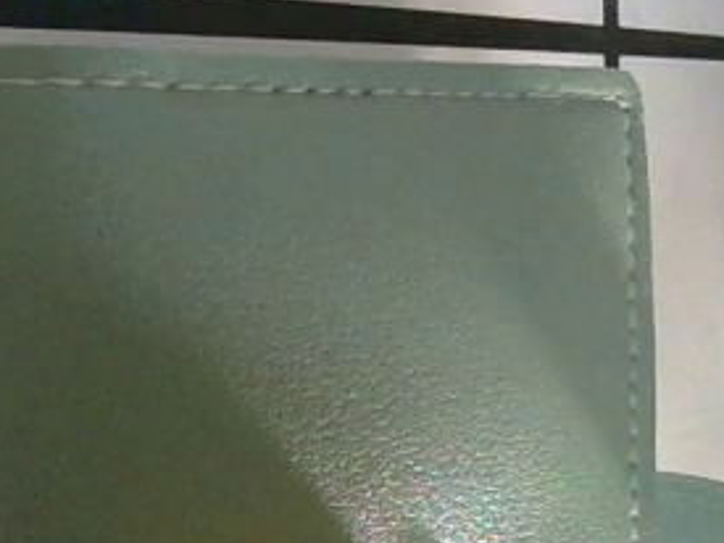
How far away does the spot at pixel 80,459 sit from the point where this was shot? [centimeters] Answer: 7.5
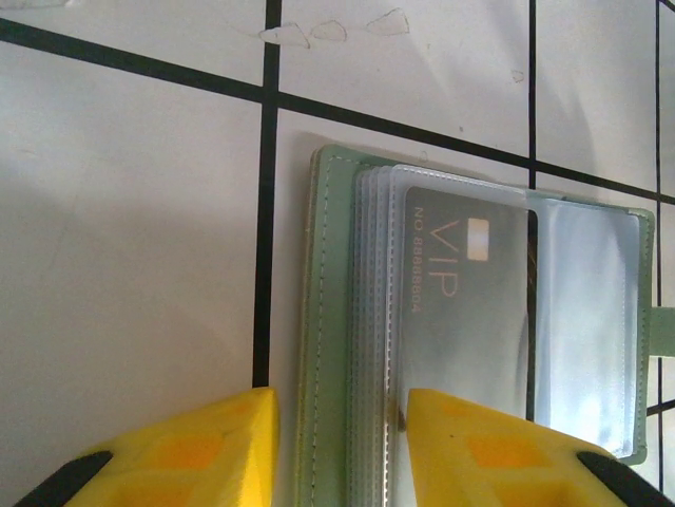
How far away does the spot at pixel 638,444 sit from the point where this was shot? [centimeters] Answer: 16.9
